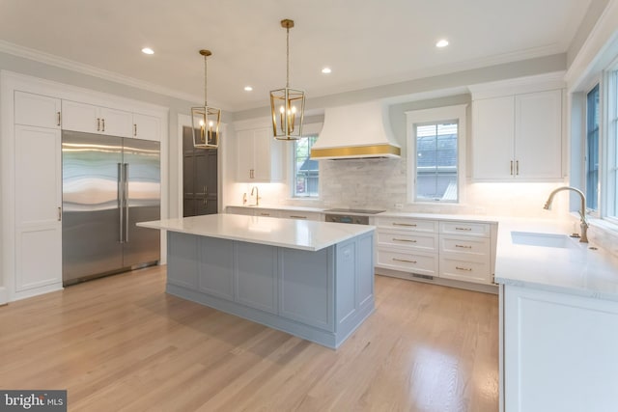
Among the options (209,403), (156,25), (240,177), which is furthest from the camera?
(240,177)

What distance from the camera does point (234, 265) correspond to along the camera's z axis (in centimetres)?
311

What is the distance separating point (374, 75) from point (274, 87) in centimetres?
152

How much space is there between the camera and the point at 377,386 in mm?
2045

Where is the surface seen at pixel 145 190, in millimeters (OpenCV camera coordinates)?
(-2442, -231, 4676)

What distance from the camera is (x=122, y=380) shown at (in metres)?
2.09

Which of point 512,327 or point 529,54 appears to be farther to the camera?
point 529,54

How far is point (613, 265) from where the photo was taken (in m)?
1.57

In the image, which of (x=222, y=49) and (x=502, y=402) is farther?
(x=222, y=49)

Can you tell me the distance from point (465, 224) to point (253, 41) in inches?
125

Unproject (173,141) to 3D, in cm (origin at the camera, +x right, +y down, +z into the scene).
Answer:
(-219, -104, 505)

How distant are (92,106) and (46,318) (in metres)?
2.64

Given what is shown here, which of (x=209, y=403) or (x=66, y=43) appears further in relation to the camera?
(x=66, y=43)

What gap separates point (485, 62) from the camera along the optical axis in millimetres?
3713

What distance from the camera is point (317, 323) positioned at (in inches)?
102

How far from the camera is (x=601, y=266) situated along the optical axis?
155 cm

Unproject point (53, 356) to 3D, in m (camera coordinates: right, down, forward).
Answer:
(-1.94, 1.14, 2.38)

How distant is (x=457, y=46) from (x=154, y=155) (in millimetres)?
4313

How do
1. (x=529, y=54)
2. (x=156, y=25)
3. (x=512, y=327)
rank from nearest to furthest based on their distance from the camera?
(x=512, y=327) → (x=156, y=25) → (x=529, y=54)

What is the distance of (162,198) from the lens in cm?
491

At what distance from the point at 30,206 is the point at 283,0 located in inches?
142

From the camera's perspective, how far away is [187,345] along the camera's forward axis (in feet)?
8.34

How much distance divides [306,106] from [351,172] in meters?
1.32
